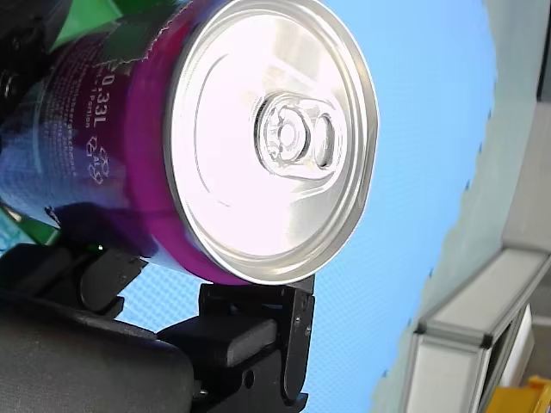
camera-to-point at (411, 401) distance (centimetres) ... 109
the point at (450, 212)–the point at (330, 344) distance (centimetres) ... 17
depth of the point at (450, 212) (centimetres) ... 49
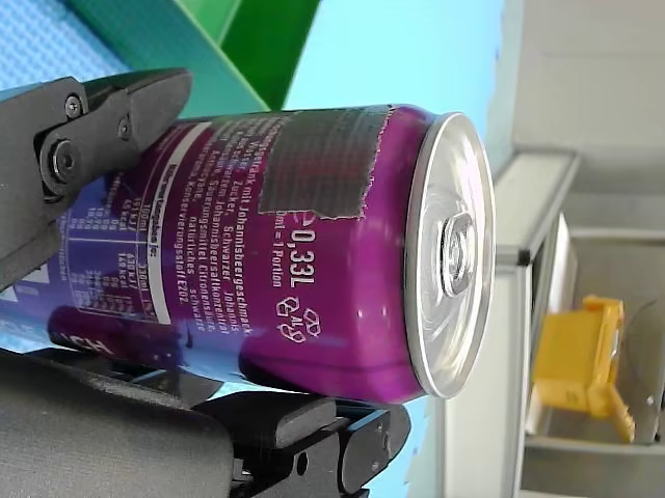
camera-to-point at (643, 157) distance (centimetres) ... 130
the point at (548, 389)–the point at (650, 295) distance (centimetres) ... 29
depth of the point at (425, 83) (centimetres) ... 46
